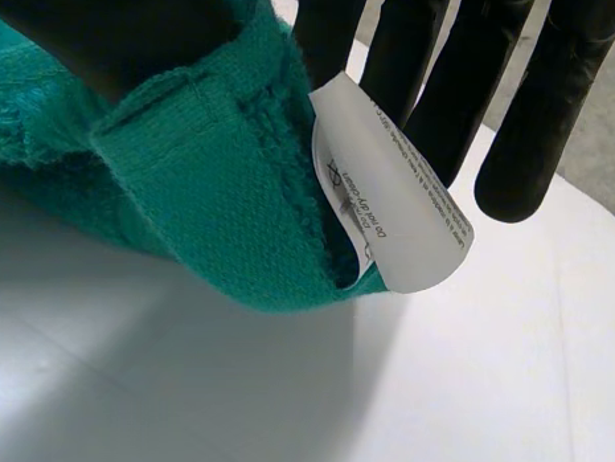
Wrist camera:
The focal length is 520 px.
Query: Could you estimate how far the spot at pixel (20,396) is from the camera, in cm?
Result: 16.7
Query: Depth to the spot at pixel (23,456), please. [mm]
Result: 157
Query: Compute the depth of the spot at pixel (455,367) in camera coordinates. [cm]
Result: 27.1
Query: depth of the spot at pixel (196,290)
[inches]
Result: 9.0
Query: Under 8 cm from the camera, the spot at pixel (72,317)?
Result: No.
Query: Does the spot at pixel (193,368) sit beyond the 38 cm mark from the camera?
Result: No.
